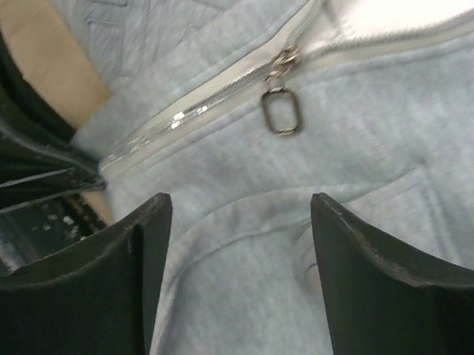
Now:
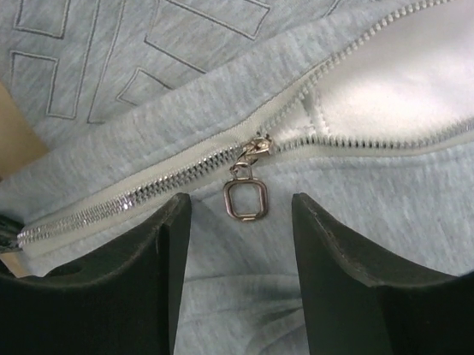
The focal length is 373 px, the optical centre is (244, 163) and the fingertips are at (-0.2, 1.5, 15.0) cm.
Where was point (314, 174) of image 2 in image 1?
[342, 81]
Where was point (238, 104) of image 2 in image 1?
[267, 22]
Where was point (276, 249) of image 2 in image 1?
[316, 161]
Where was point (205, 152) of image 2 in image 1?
[242, 70]
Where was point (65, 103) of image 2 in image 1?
[132, 63]
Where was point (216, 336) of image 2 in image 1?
[269, 252]
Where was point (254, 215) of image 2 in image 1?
[292, 129]
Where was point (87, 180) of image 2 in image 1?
[147, 106]
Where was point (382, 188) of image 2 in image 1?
[412, 87]
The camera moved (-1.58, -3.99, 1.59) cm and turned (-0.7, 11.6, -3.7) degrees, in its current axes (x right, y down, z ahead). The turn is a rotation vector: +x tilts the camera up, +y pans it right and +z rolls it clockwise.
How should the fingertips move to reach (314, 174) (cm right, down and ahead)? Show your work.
In image 1: (342, 81)
Lens distortion: small
Without the rotation = (342, 81) rotated by (0.7, -11.6, 3.7) degrees = (270, 83)
Disparity in y = 83 - 174 = -91 px
Pixels from centre = 83 - 163 = -80 px
Depth = (focal length × move down - pixels from centre × move ahead) / disparity = (373 × (-3.99) - (-80) × 1.59) / (-91) = (-1488.27 - (-127.2)) / (-91) = -1361.07 / (-91) = 15.0 cm
Right of the camera = (x - centre x) × depth / focal length = (314 - 244) × 15.0 / 373 = 2.8 cm
Down from the camera = (y - centre y) × depth / focal length = (174 - 163) × 15.0 / 373 = 0.4 cm
Offset = (right, down, depth) - fingertips = (2.8, 0.4, 15.0) - (-0.2, 1.5, 15.0) = (3.0, -1.1, 0.0) cm
Is that point where the fingertips would close? maybe
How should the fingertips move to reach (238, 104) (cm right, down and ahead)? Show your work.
In image 1: (267, 22)
Lens distortion: small
Without the rotation = (267, 22) rotated by (0.7, -11.6, 3.7) degrees = (200, 15)
Disparity in y = 15 - 104 = -89 px
Pixels from centre = 15 - 163 = -148 px
Depth = (focal length × move down - pixels from centre × move ahead) / disparity = (373 × (-3.99) - (-148) × 1.59) / (-89) = (-1488.27 - (-235.32)) / (-89) = -1252.95 / (-89) = 14.1 cm
Right of the camera = (x - centre x) × depth / focal length = (238 - 244) × 14.1 / 373 = -0.2 cm
Down from the camera = (y - centre y) × depth / focal length = (104 - 163) × 14.1 / 373 = -2.2 cm
Offset = (right, down, depth) - fingertips = (-0.2, -2.2, 14.1) - (-0.2, 1.5, 15.0) = (0.0, -3.7, -0.9) cm
Is that point where the fingertips would close? no
